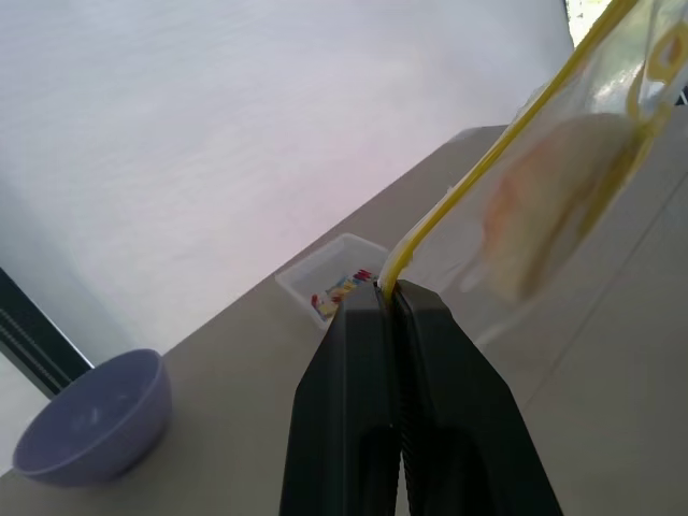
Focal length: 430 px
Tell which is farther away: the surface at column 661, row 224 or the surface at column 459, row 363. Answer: the surface at column 661, row 224
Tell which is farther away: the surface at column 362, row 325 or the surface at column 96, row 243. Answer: the surface at column 96, row 243
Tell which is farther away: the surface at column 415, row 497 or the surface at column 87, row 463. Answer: the surface at column 87, row 463
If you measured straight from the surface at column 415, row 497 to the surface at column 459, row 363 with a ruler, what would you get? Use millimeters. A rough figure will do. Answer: 24 millimeters
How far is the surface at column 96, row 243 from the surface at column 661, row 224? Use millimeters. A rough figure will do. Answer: 747 millimeters
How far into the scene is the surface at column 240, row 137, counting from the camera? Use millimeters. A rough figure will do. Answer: 738 millimeters
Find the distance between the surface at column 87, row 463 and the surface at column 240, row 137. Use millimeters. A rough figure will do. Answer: 548 millimeters
